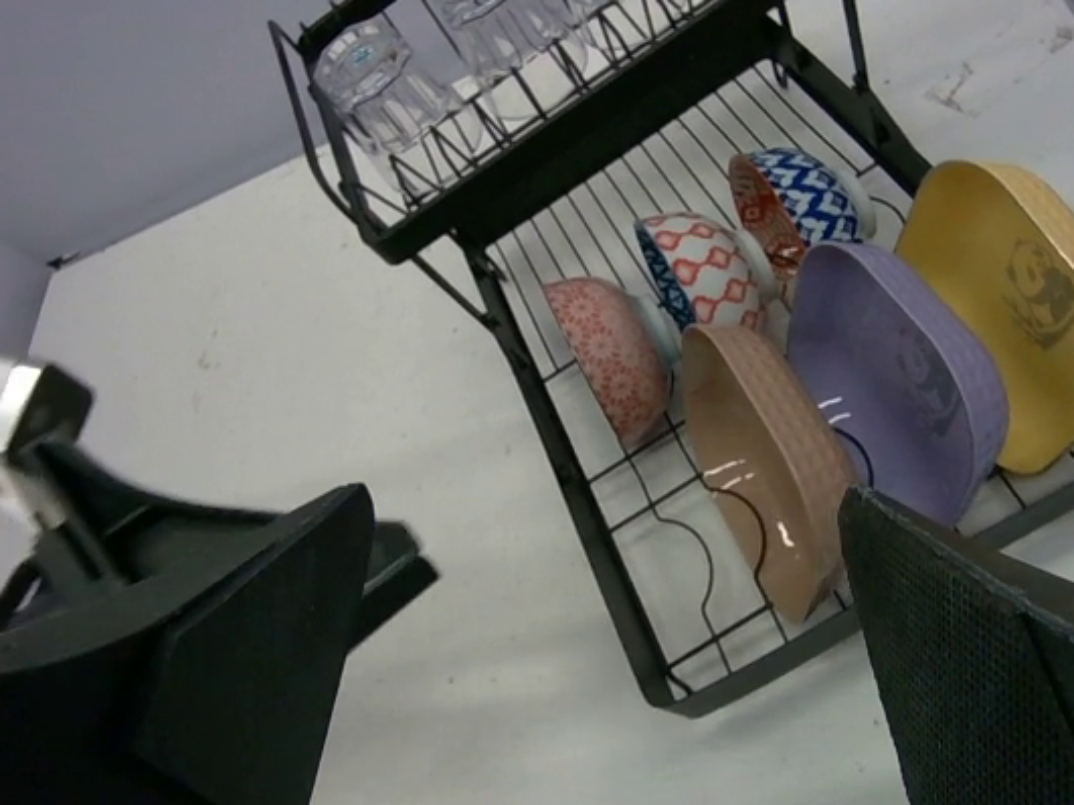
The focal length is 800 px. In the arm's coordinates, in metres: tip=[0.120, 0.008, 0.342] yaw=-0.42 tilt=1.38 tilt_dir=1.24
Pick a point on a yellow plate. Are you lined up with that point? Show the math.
Yellow plate: at (992, 237)
Spot straight below the gripper: (869, 680)
Offset right in the picture ≈ 0.102 m
Offset up in the picture ≈ 0.198 m
Picture right, in the arm's axes = (cos(yaw), sin(yaw)) = (cos(-0.42), sin(-0.42)) = (0.913, -0.408)
Picture up, in the arm's axes = (-sin(yaw), cos(yaw)) = (0.408, 0.913)
Move = offset right · picture right + offset up · picture up = 0.102 · (0.913, -0.408) + 0.198 · (0.408, 0.913) = (0.174, 0.139) m
Goal = tip + move = (0.120, 0.008) + (0.174, 0.139) = (0.294, 0.147) m
Distance to move = √(0.174² + 0.139²) = 0.223 m
Lined up (within 0.02 m)? 0.223 ≥ 0.02, so no
